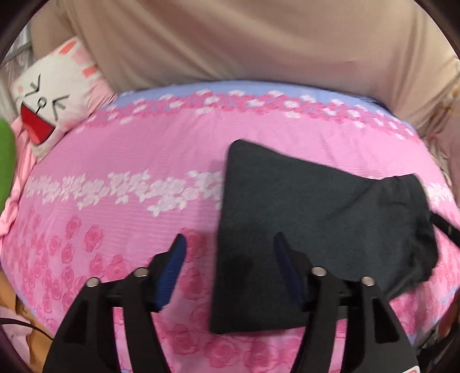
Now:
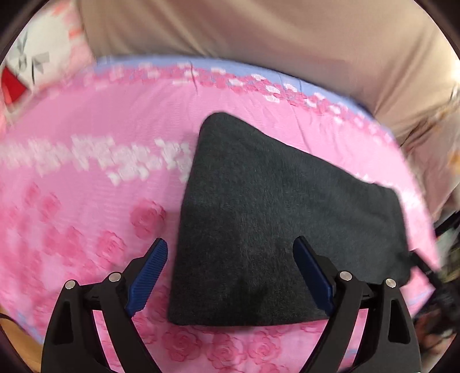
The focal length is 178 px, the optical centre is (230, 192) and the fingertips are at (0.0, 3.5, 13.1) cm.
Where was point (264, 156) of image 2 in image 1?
[284, 177]
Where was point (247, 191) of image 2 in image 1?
[270, 212]
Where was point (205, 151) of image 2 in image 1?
[229, 179]
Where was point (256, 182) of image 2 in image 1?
[277, 203]
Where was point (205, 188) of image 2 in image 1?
[232, 213]
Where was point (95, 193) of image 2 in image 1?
[137, 224]
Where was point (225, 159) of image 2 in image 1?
[248, 185]
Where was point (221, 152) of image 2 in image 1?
[243, 179]
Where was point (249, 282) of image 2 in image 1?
[278, 291]
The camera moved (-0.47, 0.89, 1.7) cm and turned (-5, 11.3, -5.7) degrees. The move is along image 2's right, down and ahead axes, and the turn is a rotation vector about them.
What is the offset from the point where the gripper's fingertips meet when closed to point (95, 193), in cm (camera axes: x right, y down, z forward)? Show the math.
Match in image 1: (137, 224)
Lens distortion: too large to triangulate
Depth ≈ 15.1 cm
Right of the camera ≈ -14.5 cm
Down from the camera ≈ 0.1 cm
From the fingertips = (right, down, depth) - fingertips = (-14.5, 0.1, 15.1) - (0.0, 3.5, 13.1) = (-14.5, -3.4, 2.0) cm
Is that point where the fingertips would close? no
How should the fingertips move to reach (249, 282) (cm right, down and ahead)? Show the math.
Match in image 1: (278, 291)
Lens distortion: too large to triangulate
Depth ≈ 11.7 cm
Right of the camera ≈ 1.3 cm
Down from the camera ≈ 6.5 cm
From the fingertips = (right, down, depth) - fingertips = (1.3, 6.5, 11.7) - (0.0, 3.5, 13.1) = (1.3, 3.0, -1.4) cm
Is that point where the fingertips would close? no
